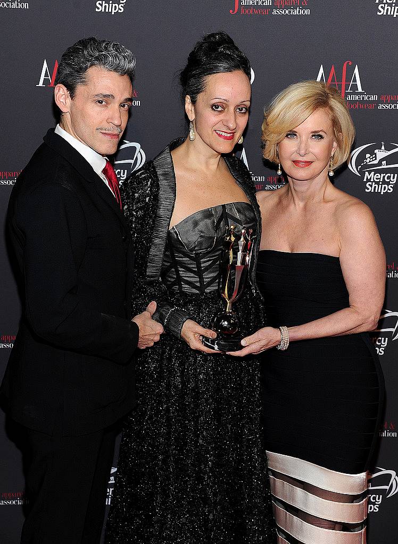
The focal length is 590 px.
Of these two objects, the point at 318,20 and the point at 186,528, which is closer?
the point at 186,528

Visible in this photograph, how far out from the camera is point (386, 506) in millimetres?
3197

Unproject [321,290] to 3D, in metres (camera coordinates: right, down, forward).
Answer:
(0.47, 0.07, 2.27)

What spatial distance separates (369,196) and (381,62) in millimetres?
634

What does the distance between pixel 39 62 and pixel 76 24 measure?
24cm

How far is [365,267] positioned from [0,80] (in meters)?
1.81

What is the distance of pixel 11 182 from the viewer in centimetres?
277

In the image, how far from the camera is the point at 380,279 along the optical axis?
2234mm

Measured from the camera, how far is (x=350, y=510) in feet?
7.48

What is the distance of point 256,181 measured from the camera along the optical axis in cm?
290

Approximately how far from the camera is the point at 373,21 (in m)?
2.74

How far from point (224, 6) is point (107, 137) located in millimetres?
1157

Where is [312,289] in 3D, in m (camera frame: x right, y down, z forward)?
(0.44, 0.07, 2.28)

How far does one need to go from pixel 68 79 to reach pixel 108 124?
19 centimetres

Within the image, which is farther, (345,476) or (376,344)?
(376,344)

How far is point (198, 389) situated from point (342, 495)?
0.70 meters

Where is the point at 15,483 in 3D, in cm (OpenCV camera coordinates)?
(-95, 109, 303)

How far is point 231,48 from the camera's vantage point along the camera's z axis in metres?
2.24

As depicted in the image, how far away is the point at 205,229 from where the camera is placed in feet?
7.31

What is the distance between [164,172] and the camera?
2260 millimetres

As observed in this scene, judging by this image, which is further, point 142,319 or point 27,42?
point 27,42
